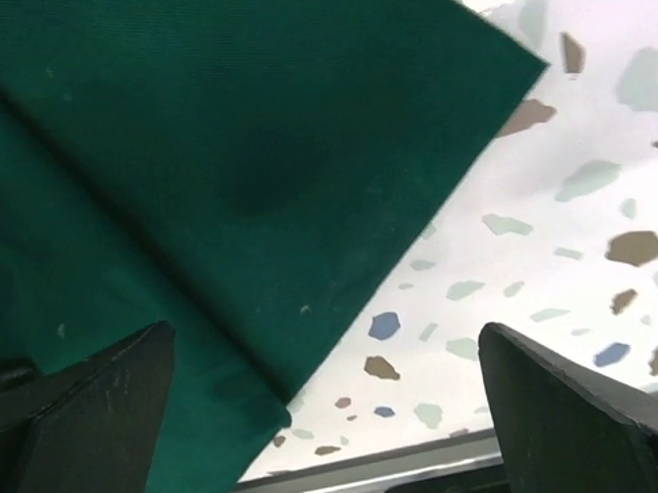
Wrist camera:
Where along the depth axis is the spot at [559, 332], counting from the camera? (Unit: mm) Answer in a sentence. In camera coordinates, the spot at [559, 332] has a depth of 216 millimeters.
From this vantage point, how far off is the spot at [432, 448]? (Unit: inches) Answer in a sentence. The depth of the spot at [432, 448] is 10.4 inches.
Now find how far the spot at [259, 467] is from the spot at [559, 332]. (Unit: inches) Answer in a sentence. A straight line from the spot at [559, 332] to the spot at [259, 467] would be 6.5 inches long.
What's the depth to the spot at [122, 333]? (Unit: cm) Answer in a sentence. From the viewpoint of this photo, the spot at [122, 333] is 21.1 centimeters away.
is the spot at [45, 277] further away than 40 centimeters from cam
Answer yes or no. No
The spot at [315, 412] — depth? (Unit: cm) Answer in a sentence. Seen from the camera, the spot at [315, 412] lies at a depth of 24.6 centimeters.
